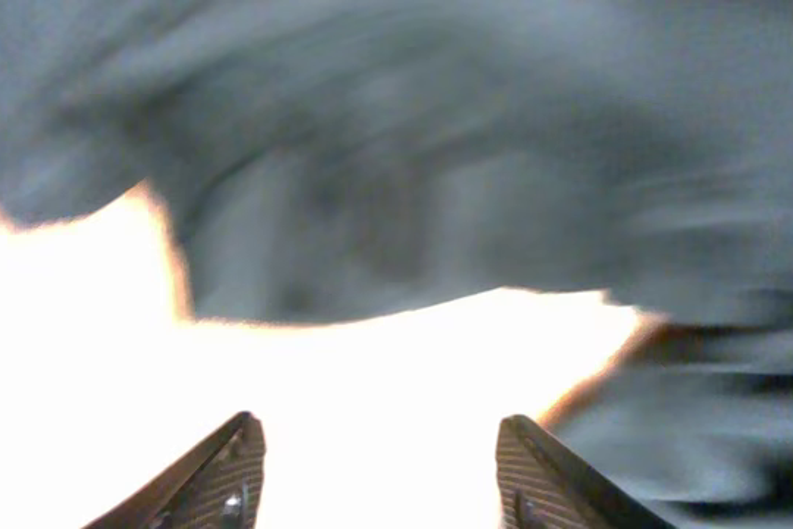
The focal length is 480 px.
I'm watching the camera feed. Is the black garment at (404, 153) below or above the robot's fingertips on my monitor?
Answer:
Above.
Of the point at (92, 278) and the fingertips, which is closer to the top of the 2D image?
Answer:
The point at (92, 278).
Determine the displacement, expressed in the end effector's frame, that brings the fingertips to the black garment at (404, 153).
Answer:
0.3 in right, then 1.6 in up, then 3.0 in forward.
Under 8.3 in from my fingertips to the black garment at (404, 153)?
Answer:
Yes.
